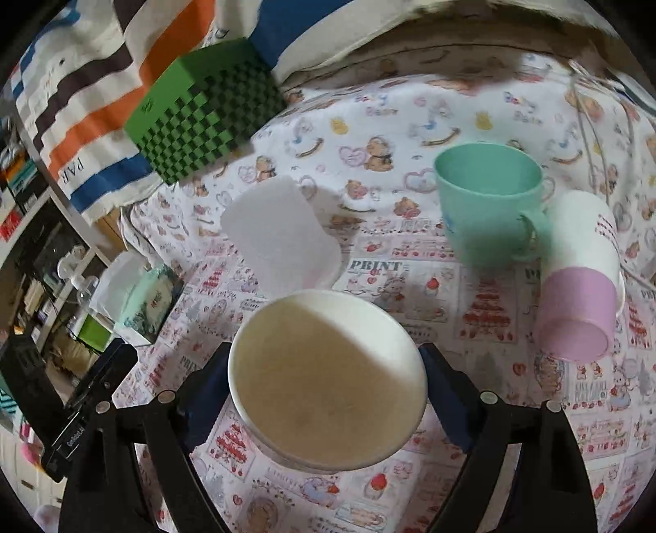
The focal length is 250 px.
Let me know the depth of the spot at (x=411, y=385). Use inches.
3.7 inches
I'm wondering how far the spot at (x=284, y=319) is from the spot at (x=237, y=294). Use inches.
8.5 inches
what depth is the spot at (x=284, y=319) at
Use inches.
4.3 inches
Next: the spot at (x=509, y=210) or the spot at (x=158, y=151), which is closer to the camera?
the spot at (x=509, y=210)
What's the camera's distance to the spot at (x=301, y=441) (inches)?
3.1 inches
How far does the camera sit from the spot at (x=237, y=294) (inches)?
12.0 inches
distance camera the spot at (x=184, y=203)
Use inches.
13.9 inches
